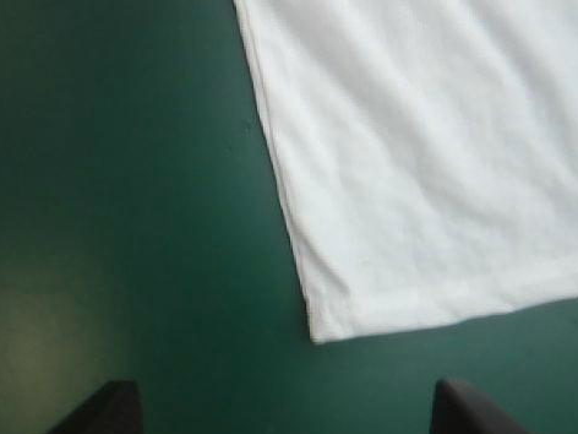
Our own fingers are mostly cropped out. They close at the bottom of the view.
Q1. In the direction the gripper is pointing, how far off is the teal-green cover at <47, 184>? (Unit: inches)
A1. 7.1 in in the pointing direction.

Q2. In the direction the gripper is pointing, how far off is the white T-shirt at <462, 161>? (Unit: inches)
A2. 7.0 in in the pointing direction.

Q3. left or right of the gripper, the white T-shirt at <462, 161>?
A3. That's right.

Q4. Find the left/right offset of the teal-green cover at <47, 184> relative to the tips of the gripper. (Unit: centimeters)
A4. It comes to 11.1 cm left.

